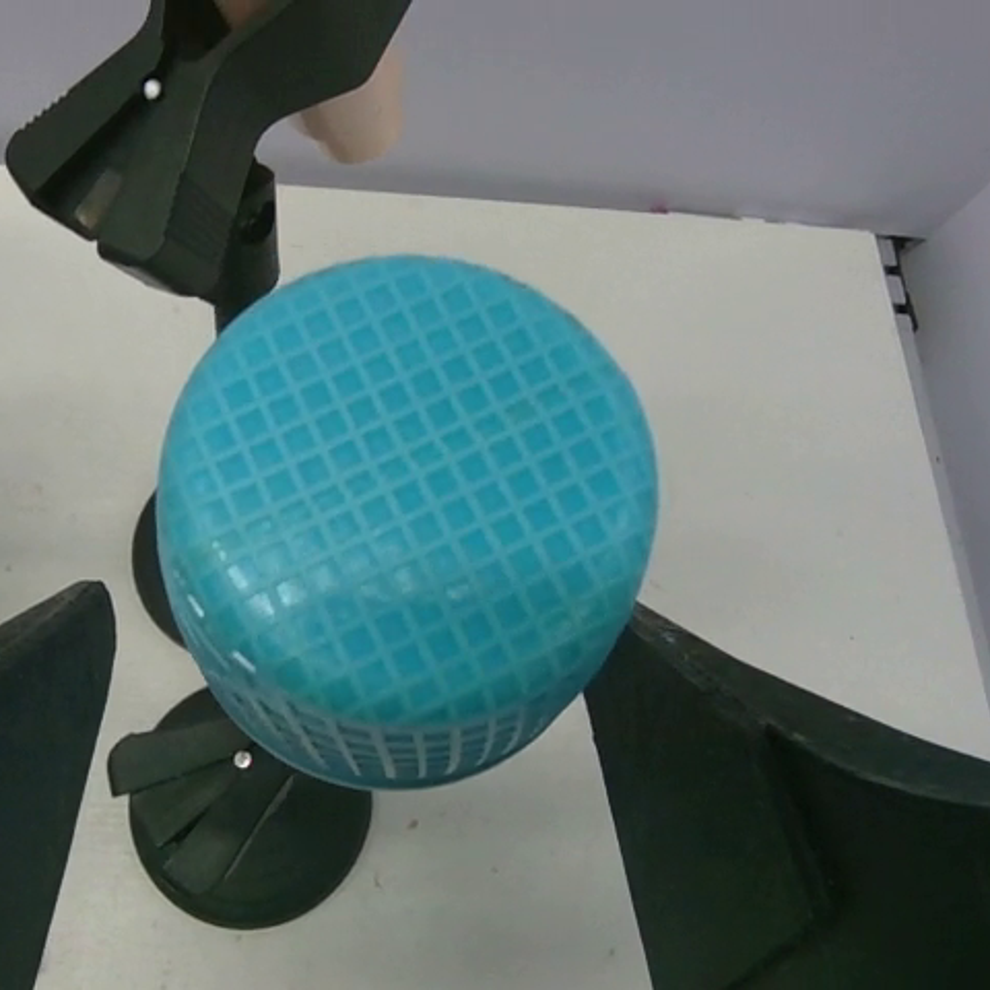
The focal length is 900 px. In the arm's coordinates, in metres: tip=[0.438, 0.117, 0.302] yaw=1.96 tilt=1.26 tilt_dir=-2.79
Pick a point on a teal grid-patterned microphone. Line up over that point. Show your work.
Teal grid-patterned microphone: pixel (409, 496)
Where the gripper would land: (344, 603)
Error right in the picture ≈ 0.004 m
Error up in the picture ≈ 0.001 m
Picture right, in the arm's axes = (cos(yaw), sin(yaw)) = (cos(1.96), sin(1.96)) = (-0.379, 0.925)
Picture up, in the arm's axes = (-sin(yaw), cos(yaw)) = (-0.925, -0.379)
Move = error right * picture right + error up * picture up = 0.004 * (-0.379, 0.925) + 0.001 * (-0.925, -0.379) = (-0.002, 0.003) m
Target = tip + move = (0.438, 0.117) + (-0.002, 0.003) = (0.436, 0.120) m
Length of the move = sqrt((-0.002)^2 + 0.003^2) = 0.004 m
Lined up to begin with (within 0.02 m)? 0.004 < 0.02, so yes
